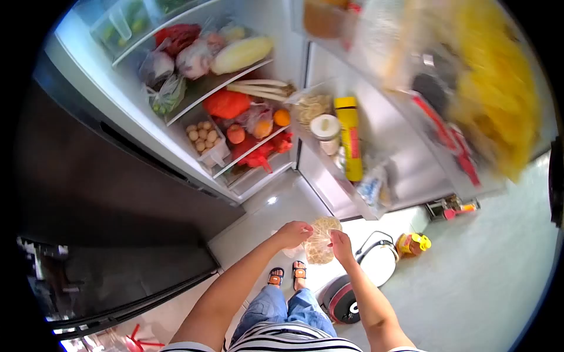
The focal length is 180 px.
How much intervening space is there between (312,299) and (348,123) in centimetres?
73.1

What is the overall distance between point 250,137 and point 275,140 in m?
0.134

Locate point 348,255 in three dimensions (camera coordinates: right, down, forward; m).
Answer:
(0.166, 0.203, 0.454)

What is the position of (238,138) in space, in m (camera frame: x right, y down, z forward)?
(-0.217, -0.193, 0.756)

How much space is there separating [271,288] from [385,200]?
66.4 centimetres

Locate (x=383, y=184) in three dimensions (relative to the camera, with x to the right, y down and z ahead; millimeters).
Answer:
(255, 5, 436)

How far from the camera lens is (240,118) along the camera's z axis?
30.13 inches

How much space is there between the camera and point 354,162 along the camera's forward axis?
445 millimetres

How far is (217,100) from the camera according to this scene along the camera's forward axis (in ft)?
2.111

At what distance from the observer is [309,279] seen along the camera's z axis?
2095mm

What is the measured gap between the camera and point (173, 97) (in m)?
0.414

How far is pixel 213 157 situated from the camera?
65.5 cm

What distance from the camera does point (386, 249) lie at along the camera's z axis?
3.796 feet

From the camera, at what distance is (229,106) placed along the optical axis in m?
0.676

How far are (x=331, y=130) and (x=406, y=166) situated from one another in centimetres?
22.3

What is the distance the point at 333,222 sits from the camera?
2.103 ft
